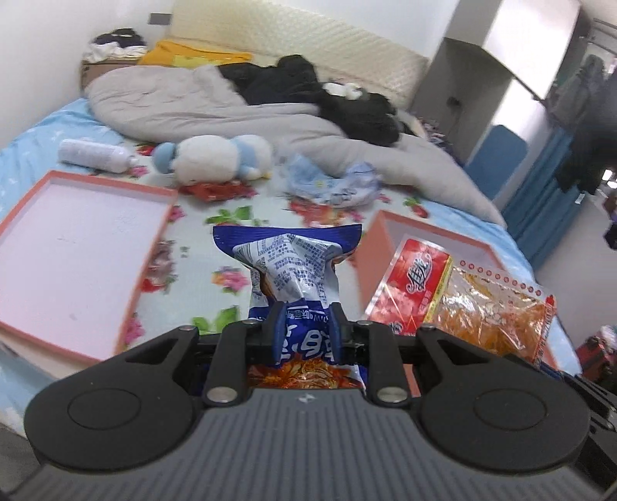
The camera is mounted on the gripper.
The distance from the camera to the plush toy @ <216, 155> comes out to 20 in.
In this image, the grey duvet @ <231, 103> is behind the white bottle @ <92, 153> by roughly 14 in.
Of the pink box lid @ <69, 246> and the spot at <553, 206>, the more distant from the viewpoint is the spot at <553, 206>.
distance from the white bottle @ <92, 153> to the plush toy @ <216, 155> is roughly 12 in
Between the spot at <395, 281> and the blue snack bag @ <292, 265>, the one closer to the camera is the blue snack bag @ <292, 265>.
Relative to the camera, the spot at <285, 69> sits at a depth of 43 in.
How much farther the spot at <488, 187> is than the spot at <168, 49> from the camera: 13 in.
The distance between the lens and the spot at <409, 12> is 59 in.
